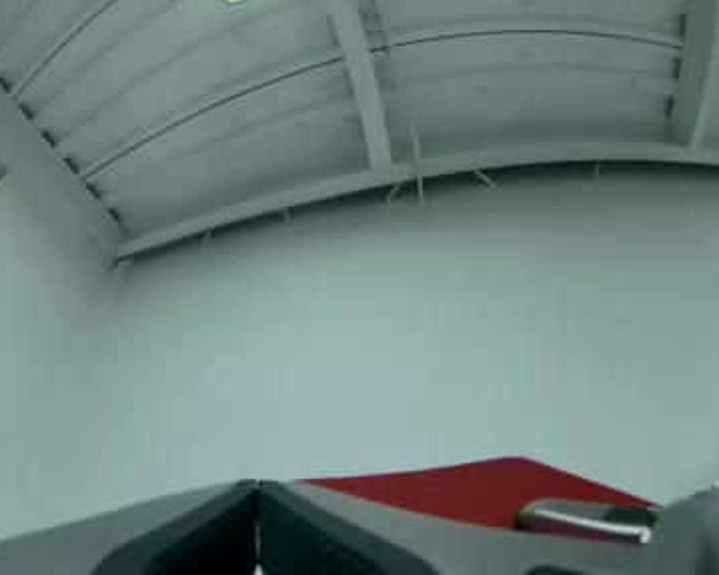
- the point at column 141, row 279 depth: 5.7 feet.
- distance from camera to the point at column 9, row 455: 2.3 feet.
- nearer item, the point at column 63, row 449 vs the point at column 117, row 153: The point at column 63, row 449.
